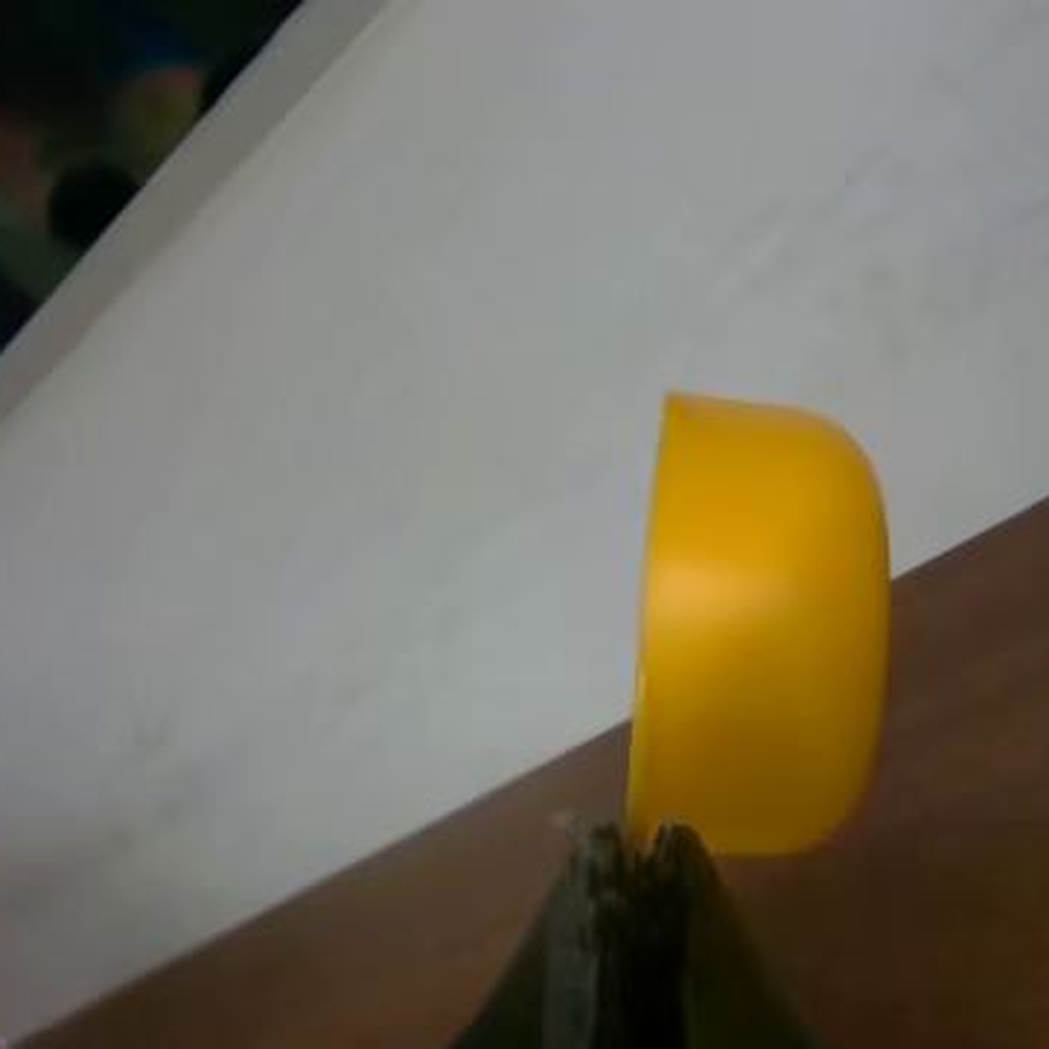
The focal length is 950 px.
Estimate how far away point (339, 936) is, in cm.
64.7
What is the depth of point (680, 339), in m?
0.447
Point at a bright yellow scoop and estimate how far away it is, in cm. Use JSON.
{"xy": [759, 703], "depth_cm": 10.7}
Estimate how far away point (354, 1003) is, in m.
0.583
